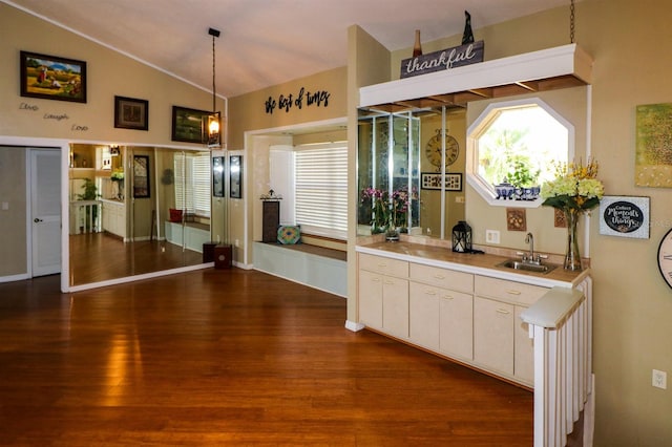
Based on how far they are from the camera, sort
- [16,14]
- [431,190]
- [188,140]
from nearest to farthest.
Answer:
[431,190] → [16,14] → [188,140]

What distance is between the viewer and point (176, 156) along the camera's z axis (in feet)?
23.2

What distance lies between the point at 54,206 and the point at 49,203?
0.28 ft

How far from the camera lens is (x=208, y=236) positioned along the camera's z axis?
7648mm

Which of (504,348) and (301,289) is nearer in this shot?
(504,348)

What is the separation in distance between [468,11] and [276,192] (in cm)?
439

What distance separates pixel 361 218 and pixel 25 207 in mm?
5473

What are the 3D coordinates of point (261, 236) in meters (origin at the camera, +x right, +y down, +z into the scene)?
(-1.25, 0.22, 7.33)

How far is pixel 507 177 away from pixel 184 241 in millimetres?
5337

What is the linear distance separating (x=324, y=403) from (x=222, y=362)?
1.12 meters

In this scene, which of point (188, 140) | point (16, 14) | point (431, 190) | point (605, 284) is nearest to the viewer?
point (605, 284)

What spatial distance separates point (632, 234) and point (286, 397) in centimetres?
273

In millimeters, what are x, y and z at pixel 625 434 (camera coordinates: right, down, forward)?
(2101, 1536, 3150)

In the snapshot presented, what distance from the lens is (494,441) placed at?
8.70ft

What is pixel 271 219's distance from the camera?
7117mm

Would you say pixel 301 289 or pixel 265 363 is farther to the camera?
pixel 301 289

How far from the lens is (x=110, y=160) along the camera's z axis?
21.2 ft

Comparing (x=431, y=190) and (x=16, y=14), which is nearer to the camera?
(x=431, y=190)

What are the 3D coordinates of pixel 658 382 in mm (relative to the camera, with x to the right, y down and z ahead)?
(2230, 1099, 2996)

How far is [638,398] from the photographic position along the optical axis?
122 inches

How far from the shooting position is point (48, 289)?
242 inches

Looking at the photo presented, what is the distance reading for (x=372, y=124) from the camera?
459cm

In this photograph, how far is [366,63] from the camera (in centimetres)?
439
